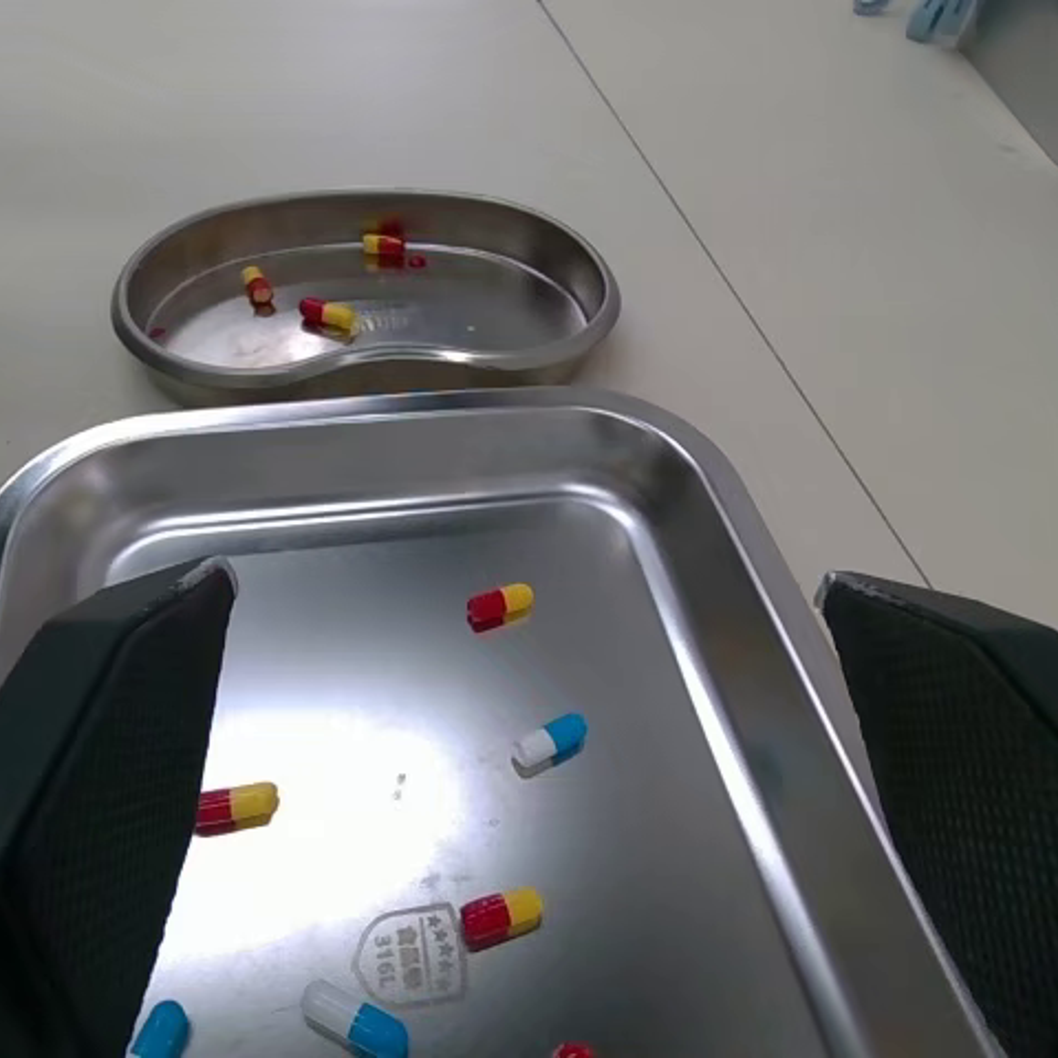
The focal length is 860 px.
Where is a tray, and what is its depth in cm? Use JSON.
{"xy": [501, 298], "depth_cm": 33.6}
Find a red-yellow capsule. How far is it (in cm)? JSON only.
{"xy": [252, 276], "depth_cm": 32.8}
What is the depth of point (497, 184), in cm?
39.7
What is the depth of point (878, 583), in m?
0.096
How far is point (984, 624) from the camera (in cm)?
7.7
